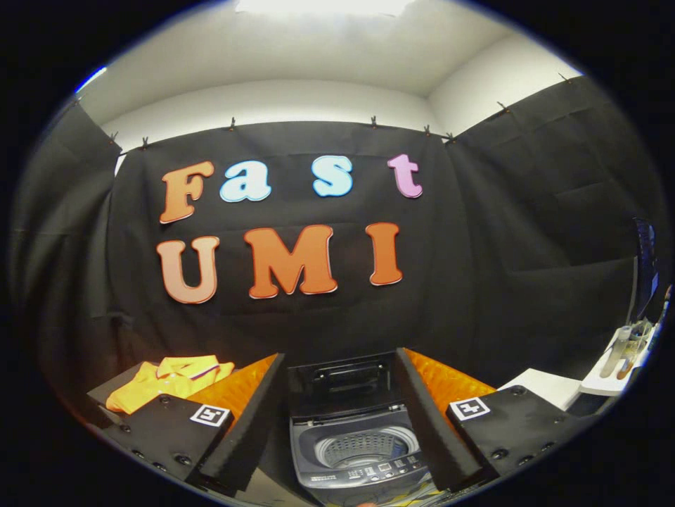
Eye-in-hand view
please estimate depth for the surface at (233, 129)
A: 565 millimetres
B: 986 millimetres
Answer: B: 986 millimetres
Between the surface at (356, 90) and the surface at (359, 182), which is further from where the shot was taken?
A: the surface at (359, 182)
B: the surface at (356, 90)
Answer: B: the surface at (356, 90)
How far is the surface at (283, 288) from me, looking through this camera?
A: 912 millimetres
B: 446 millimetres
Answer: A: 912 millimetres
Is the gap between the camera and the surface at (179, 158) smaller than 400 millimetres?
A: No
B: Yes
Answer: A: No
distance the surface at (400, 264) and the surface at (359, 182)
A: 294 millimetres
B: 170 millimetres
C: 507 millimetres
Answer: C: 507 millimetres
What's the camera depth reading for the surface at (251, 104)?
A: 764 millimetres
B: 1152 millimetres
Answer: B: 1152 millimetres
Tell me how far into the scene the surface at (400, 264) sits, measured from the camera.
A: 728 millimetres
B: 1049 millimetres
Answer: B: 1049 millimetres
